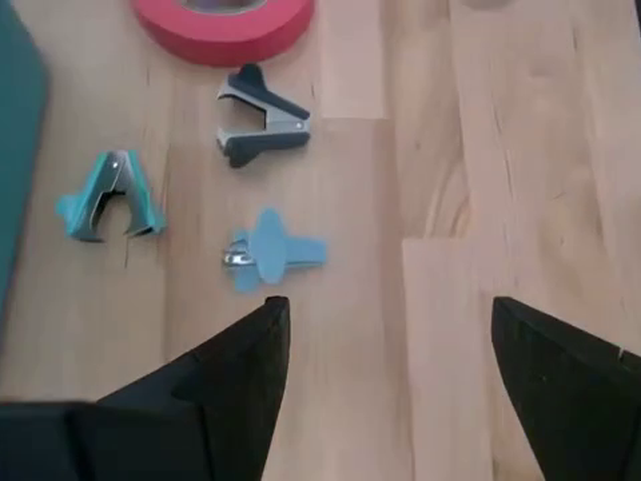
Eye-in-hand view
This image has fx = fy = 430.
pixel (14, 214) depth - 9.4 inches
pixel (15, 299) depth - 9.6 inches
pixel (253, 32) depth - 10.1 inches
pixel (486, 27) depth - 11.7 inches
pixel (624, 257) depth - 10.7 inches
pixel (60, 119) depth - 10.4 inches
